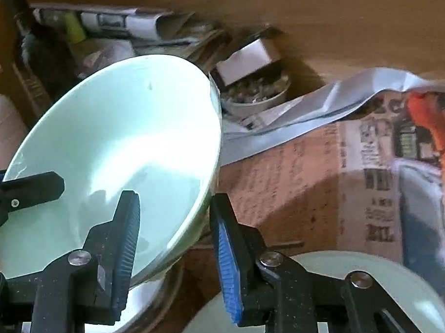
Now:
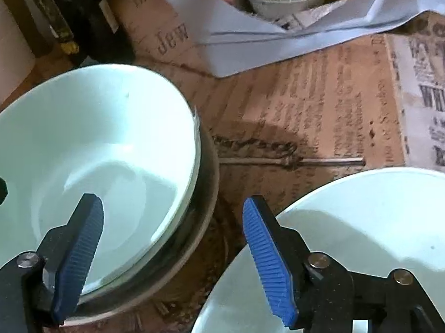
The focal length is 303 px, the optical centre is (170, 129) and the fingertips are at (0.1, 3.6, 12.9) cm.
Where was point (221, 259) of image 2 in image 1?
[188, 319]
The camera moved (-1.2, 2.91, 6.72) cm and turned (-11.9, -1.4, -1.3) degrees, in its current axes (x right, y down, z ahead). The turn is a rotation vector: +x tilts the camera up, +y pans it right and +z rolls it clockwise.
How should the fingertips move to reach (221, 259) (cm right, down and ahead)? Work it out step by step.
Same point in image 1: (188, 319)
Lens distortion: significant, but it mostly cancels in the depth
Corrected for the turn = (188, 319) rotated by (11.9, 1.4, 1.3) degrees = (190, 241)
Shift in x = 190 - 221 = -31 px
Pixels from centre = 190 - 170 = 20 px
Depth = (focal length × move right - pixels from centre × move ahead) / shift = (303 × (-1.2) - 20 × 6.72) / (-31) = (-363.6 - 134.4) / (-31) = -498 / (-31) = 16.1 cm
Right of the camera ≈ 3.0 cm
Down from the camera ≈ 7.4 cm
Offset = (right, down, depth) - fingertips = (3.0, 7.4, 16.1) - (0.1, 3.6, 12.9) = (2.9, 3.8, 3.2) cm
Is that point where the fingertips would close? no
